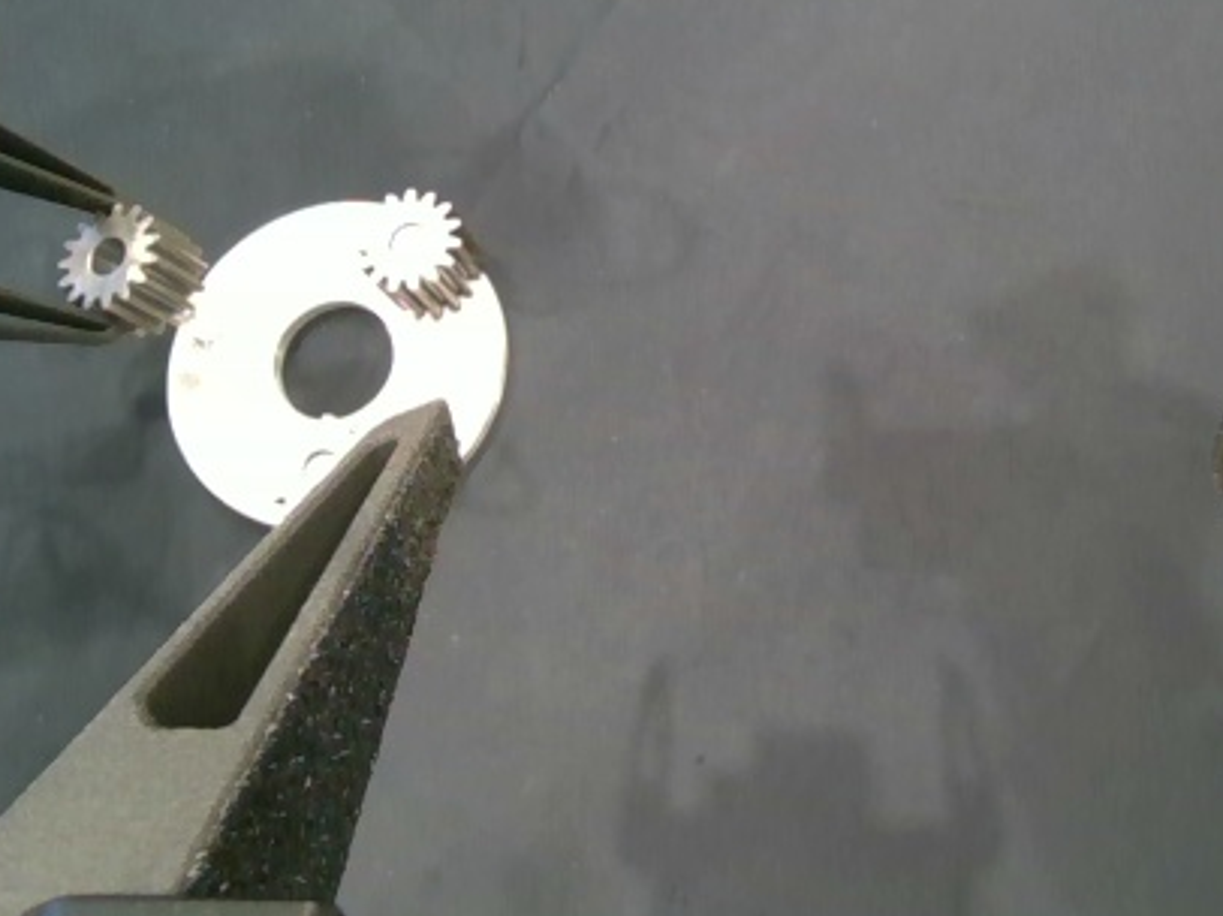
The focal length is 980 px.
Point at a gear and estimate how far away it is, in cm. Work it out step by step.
Pixel: (134, 266)
Endpoints: (109, 317), (157, 220)
Size in the image = √((157 − 109)² + (317 − 220)²) = 108 px
Actual size ≈ 4.0 cm
Depth = focal length × actual size / size in the image = 980 × 4.0 / 108 = 36.3 cm
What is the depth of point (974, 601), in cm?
36.0
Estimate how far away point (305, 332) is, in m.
0.400
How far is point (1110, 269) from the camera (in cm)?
38.7
